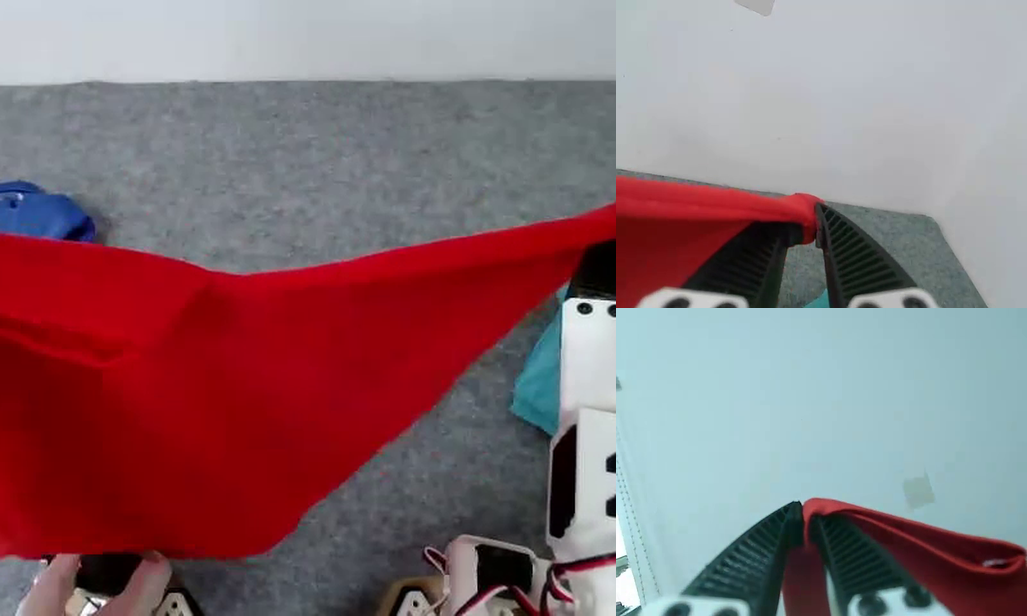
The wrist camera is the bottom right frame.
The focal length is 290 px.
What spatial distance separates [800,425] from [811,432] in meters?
0.025

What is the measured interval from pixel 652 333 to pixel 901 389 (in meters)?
0.492

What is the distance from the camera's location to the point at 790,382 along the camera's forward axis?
559 mm

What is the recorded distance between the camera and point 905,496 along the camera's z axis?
1.829 feet

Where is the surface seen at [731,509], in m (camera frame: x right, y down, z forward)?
(-0.146, 0.086, 0.510)

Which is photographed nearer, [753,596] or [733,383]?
[753,596]

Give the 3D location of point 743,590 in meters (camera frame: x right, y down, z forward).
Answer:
(-0.020, 0.037, 0.083)

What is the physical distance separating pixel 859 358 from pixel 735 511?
377 mm

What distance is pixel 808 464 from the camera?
54.4 centimetres

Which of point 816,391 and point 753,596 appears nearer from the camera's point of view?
point 753,596

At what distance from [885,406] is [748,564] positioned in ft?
1.704

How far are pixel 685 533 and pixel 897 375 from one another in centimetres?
48.5

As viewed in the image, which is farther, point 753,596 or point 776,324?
point 776,324

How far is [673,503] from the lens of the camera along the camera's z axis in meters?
0.488

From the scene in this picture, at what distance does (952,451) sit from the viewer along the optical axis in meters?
0.573

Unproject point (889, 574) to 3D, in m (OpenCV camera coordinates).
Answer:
(0.023, 0.035, 0.090)

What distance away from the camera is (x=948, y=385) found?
0.589m

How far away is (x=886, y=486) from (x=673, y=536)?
38.1cm

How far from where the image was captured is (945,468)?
0.571m

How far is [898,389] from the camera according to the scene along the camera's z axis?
0.577 metres

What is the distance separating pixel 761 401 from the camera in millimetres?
543
